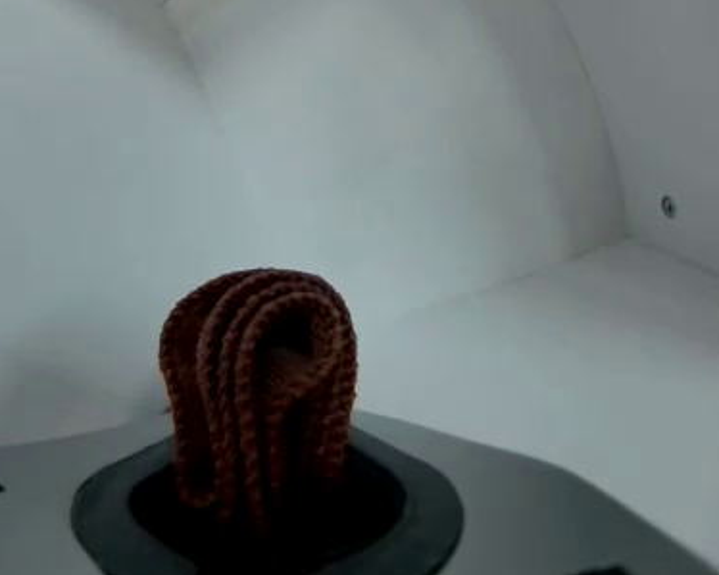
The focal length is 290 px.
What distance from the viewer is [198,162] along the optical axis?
19.0 cm

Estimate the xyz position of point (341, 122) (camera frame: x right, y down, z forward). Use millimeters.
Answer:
(-9, -134, 217)

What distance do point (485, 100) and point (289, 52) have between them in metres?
0.164

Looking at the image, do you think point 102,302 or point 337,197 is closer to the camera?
point 102,302

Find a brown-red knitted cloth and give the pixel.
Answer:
(256, 385)

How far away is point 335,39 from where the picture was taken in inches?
7.50

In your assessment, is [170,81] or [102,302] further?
[170,81]

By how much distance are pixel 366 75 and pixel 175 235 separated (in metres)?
0.191

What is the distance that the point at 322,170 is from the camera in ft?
0.764

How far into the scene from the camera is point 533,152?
21.4 cm

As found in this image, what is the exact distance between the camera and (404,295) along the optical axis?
0.876ft

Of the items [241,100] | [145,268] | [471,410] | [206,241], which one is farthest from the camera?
[241,100]

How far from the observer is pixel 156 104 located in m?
0.152

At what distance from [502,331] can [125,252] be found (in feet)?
0.798

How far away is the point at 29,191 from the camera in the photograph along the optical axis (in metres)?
0.068

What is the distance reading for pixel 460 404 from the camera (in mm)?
166

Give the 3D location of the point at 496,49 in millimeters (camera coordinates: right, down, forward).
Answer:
(119, -177, 186)

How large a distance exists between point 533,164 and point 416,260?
0.406 ft
